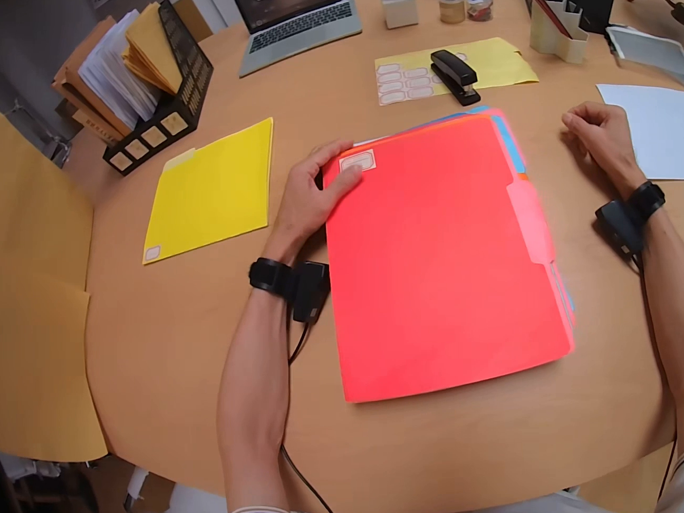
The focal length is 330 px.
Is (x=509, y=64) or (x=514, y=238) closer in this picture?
(x=514, y=238)

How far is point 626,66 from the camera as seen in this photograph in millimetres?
352

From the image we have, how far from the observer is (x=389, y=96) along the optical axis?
480 mm

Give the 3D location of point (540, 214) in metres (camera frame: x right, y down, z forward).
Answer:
(0.208, -0.043, 0.296)

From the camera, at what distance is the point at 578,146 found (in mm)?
338

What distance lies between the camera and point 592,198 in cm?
31.4

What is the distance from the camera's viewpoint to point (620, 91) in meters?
0.320

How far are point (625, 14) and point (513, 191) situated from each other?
71.1 cm

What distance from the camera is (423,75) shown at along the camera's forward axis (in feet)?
1.566

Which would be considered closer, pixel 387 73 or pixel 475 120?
pixel 475 120

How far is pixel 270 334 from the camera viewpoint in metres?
0.353

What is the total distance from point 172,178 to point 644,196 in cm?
76.4

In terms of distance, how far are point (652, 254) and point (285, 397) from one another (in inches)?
17.93

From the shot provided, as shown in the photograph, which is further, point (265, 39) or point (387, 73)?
point (265, 39)

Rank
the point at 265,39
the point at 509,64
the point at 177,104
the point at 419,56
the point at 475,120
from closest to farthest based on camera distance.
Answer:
the point at 475,120 → the point at 509,64 → the point at 419,56 → the point at 177,104 → the point at 265,39

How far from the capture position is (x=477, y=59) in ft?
1.469

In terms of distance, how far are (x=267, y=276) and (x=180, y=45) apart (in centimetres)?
61.7

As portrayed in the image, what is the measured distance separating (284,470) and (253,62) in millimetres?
787

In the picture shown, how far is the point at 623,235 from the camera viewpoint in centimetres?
26.6

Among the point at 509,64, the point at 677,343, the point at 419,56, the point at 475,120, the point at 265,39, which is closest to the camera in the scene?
the point at 677,343

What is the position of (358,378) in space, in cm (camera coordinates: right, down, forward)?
(1.2, 12.2, 31.0)

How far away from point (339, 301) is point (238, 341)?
0.122 m

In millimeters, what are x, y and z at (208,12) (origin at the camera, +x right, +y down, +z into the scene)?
(-1051, -1642, 1672)
